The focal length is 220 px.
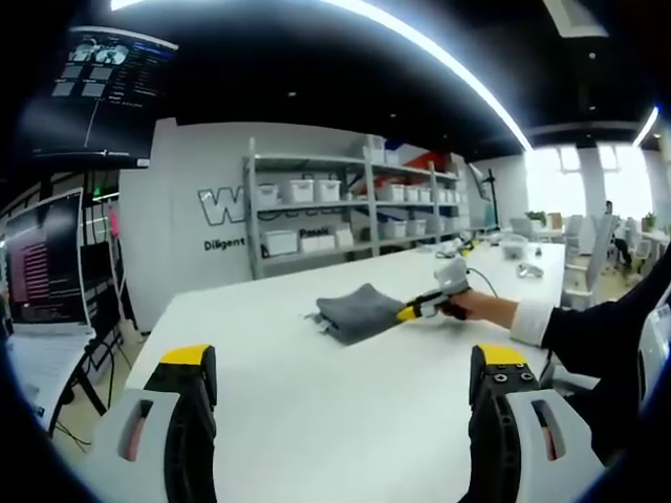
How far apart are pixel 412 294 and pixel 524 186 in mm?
6019

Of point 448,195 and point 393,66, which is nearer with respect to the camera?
point 393,66

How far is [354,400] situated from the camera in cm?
27.4

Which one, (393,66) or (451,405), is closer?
(451,405)

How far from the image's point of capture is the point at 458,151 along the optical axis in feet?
14.932

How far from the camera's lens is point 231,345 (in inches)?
17.67

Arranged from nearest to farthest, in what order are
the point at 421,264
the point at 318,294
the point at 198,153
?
the point at 318,294 → the point at 421,264 → the point at 198,153

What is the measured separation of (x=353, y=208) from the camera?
3475 millimetres

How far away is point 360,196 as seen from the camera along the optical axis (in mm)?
3447

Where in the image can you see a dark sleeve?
(598, 325)

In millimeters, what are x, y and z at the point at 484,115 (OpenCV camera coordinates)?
(2661, -2483, 2862)

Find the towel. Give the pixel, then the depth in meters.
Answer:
[356,310], 0.494 meters

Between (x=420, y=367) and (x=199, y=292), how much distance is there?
1.029 metres

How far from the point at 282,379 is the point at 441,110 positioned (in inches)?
157.78

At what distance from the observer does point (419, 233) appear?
362.5cm

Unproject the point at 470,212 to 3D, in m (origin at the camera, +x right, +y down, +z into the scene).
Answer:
(3.479, -1.043, 5.147)

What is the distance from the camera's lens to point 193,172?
7.212 ft

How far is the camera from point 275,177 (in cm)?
276.5

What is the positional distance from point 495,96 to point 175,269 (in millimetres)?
4709
